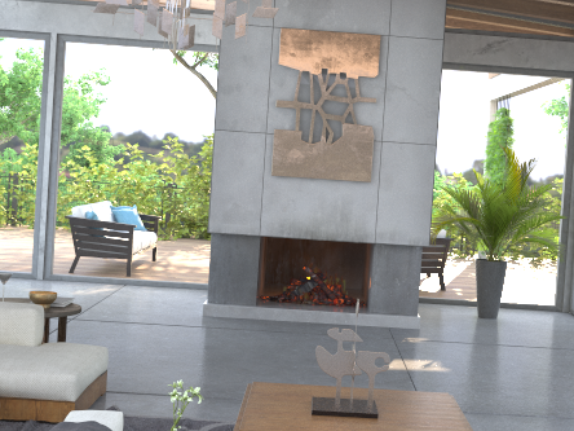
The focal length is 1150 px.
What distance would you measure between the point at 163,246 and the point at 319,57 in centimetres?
336

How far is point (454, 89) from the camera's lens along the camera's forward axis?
497 inches

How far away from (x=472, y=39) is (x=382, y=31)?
2377 millimetres

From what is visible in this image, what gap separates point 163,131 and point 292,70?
2.64m

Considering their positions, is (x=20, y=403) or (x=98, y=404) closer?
(x=20, y=403)

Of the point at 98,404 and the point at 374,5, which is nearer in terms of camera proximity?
the point at 98,404

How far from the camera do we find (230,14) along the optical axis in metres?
5.02

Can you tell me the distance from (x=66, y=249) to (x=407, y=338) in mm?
4531

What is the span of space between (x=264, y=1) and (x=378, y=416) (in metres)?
1.90

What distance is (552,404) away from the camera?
7413 mm

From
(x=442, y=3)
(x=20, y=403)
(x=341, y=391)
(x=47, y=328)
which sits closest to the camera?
(x=341, y=391)

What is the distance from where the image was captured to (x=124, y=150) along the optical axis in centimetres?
1273

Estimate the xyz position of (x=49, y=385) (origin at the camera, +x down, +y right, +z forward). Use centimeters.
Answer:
(88, -123, 611)

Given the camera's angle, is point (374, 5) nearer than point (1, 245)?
Yes

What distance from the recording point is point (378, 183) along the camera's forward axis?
34.6 ft

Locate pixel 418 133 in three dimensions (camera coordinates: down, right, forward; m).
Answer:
(-0.75, 1.21, 10.51)

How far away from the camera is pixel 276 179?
10556 millimetres

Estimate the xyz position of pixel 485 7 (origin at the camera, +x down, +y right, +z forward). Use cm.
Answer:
(-220, 210, 1200)

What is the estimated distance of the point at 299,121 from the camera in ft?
34.4

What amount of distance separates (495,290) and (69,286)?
446 centimetres

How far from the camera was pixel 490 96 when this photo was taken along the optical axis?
1261 cm

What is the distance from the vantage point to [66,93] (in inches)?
501

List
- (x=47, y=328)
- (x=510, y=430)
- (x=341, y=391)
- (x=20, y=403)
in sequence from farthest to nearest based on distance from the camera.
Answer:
1. (x=47, y=328)
2. (x=510, y=430)
3. (x=20, y=403)
4. (x=341, y=391)
